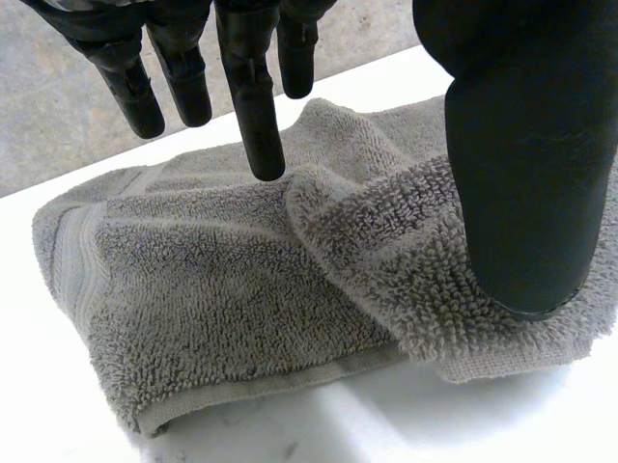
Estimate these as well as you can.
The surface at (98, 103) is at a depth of 0.569 metres.
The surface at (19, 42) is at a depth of 0.503 metres.
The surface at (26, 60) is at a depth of 0.512 metres.
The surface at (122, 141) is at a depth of 0.602 metres.
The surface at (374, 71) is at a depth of 0.682 metres.
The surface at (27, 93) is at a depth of 0.526 metres.
